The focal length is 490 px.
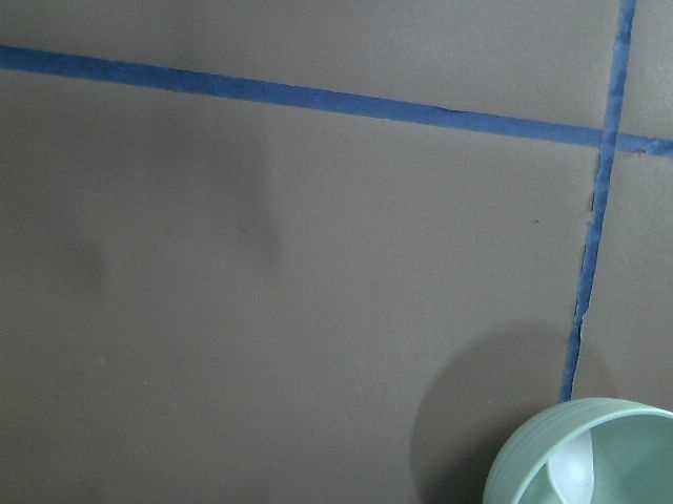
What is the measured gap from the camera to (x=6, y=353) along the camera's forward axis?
0.739ft

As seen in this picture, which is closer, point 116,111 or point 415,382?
point 116,111

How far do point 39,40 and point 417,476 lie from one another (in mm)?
289

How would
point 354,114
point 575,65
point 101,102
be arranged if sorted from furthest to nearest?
point 575,65
point 354,114
point 101,102

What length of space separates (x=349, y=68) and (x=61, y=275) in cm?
16.8

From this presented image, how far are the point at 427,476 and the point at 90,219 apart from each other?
0.739 feet

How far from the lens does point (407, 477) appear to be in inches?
10.94

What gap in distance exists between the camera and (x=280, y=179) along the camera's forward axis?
0.240 metres

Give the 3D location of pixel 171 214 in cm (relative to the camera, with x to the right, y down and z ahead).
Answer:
(-7.8, -1.9, 23.2)

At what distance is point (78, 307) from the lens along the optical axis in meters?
0.229

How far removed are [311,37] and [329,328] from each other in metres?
0.145

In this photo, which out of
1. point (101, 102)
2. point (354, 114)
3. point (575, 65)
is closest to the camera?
point (101, 102)

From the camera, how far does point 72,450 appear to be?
0.237 metres

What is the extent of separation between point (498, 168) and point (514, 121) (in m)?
0.026

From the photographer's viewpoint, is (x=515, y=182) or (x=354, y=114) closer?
(x=354, y=114)

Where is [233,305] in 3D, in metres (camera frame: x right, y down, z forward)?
(-0.051, 0.025, 0.244)

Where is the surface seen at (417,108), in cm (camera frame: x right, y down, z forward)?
(4.1, -7.5, 24.9)

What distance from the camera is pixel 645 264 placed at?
291 mm

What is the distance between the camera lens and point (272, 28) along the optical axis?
230 millimetres

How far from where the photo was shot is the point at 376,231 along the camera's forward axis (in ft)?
0.834

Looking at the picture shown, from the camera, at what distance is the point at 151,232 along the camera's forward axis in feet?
0.758

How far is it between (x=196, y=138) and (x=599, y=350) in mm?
258

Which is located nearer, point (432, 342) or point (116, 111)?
point (116, 111)
